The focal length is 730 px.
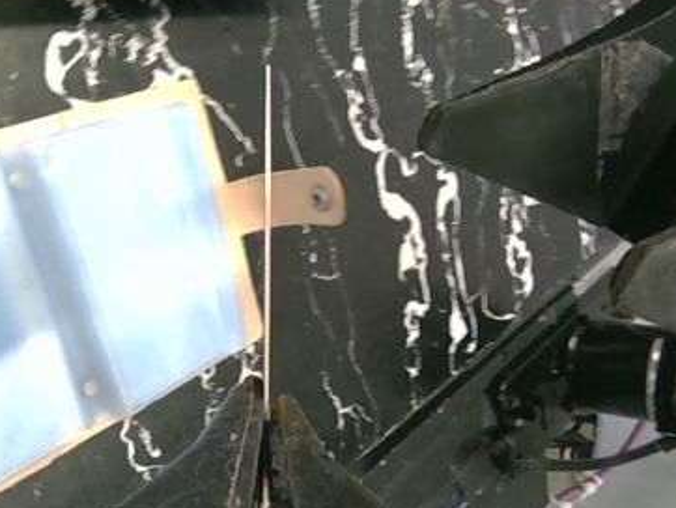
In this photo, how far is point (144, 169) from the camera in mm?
245

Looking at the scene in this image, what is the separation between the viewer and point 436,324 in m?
0.396

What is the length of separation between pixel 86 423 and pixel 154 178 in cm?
8.5

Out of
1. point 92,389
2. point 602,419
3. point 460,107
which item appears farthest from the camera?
point 602,419

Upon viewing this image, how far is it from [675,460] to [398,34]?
530mm

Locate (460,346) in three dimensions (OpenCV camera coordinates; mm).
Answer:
(68, 52, 415)

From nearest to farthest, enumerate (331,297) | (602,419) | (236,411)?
(236,411) < (331,297) < (602,419)

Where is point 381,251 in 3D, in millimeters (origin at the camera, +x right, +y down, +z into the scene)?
(21, -1, 361)

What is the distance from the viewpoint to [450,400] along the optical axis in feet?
1.345

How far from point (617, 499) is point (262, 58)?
0.483m

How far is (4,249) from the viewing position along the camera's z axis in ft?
0.707

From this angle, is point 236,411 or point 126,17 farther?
point 126,17

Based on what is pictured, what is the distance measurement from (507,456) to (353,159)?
218 millimetres

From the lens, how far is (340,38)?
0.335 metres

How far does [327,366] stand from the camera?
0.332 m

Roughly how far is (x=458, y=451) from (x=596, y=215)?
218 mm

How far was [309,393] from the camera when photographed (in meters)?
0.324

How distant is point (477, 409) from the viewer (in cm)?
43.1

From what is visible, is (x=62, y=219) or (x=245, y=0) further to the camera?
(x=245, y=0)

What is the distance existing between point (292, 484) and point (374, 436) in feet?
0.912

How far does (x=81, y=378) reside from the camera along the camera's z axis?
0.232 metres

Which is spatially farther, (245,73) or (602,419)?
(602,419)

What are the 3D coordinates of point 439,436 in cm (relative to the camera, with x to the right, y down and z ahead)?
(5.6, 10.1, 40.3)
